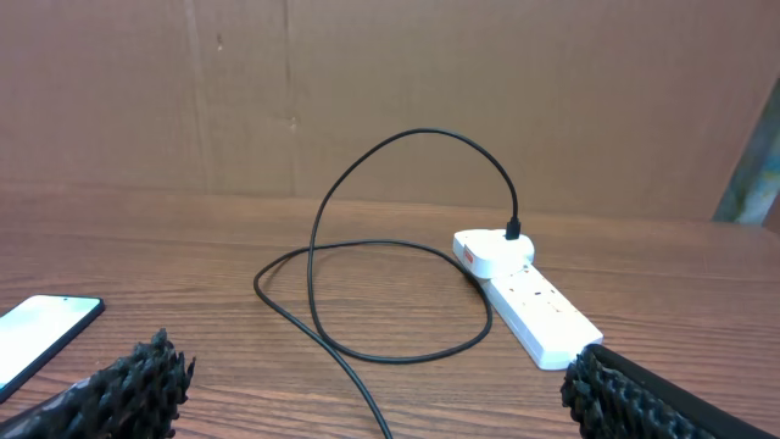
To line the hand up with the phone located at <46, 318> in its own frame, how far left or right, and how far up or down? left 12.0 in; down 6.2 in
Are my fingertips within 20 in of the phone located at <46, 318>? yes
